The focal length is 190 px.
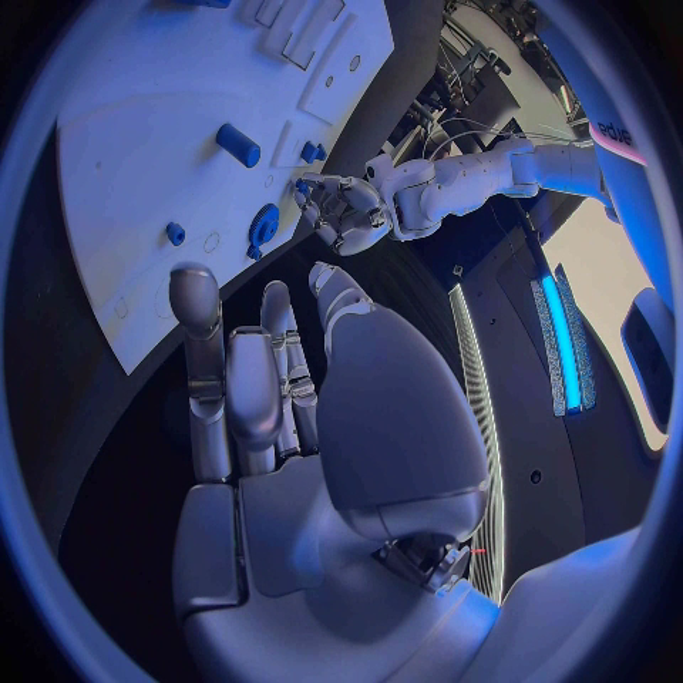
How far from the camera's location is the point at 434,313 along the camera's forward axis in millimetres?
2082

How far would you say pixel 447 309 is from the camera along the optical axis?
8.237 ft

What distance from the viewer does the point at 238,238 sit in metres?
0.234

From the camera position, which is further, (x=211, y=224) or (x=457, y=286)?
(x=457, y=286)

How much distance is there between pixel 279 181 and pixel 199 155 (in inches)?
5.90

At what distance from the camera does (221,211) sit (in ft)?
0.548

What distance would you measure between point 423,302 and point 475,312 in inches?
40.09

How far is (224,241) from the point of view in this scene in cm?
20.7

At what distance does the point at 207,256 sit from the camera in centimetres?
19.3

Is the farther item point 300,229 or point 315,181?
point 300,229

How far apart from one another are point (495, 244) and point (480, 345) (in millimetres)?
1550

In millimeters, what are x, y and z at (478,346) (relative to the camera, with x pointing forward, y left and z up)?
(1984, -1761, -56)

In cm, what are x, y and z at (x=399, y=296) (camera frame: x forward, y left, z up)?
(166.9, -57.0, 32.2)

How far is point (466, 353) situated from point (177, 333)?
8.744 feet

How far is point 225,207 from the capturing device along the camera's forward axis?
0.554ft

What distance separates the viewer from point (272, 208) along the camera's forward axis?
249mm

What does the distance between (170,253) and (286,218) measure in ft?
0.819

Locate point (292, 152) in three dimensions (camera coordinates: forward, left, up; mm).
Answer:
(198, 57, 195)

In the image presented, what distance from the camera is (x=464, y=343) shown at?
2198 millimetres

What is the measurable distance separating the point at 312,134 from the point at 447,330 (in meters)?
2.419

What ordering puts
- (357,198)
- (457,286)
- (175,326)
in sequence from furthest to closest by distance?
(457,286)
(357,198)
(175,326)

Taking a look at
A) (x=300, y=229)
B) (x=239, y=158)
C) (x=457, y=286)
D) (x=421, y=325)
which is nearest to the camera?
(x=239, y=158)

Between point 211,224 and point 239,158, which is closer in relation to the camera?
point 239,158
